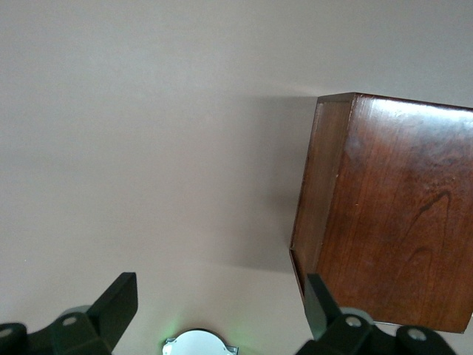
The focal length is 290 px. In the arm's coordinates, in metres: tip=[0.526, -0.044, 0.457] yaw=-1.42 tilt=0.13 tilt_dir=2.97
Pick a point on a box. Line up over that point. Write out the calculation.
Box: pixel (392, 222)
Spot straight below the gripper: (242, 163)
Offset right in the picture: about 0.222 m
Offset up in the picture: about -0.058 m
Picture right, in the arm's axes = (cos(yaw), sin(yaw)) = (cos(-1.42), sin(-1.42)) = (0.150, -0.989)
Picture up, in the arm's axes = (-sin(yaw), cos(yaw)) = (0.989, 0.150)
Move = offset right * picture right + offset up * picture up = 0.222 * (0.150, -0.989) + (-0.058) * (0.989, 0.150) = (-0.024, -0.228) m
Target = tip + move = (0.526, -0.044) + (-0.024, -0.228) = (0.502, -0.272) m
Length of the move = sqrt((-0.024)^2 + (-0.228)^2) = 0.229 m
Lined up to begin with (within 0.02 m)? 0.229 >= 0.02, so no
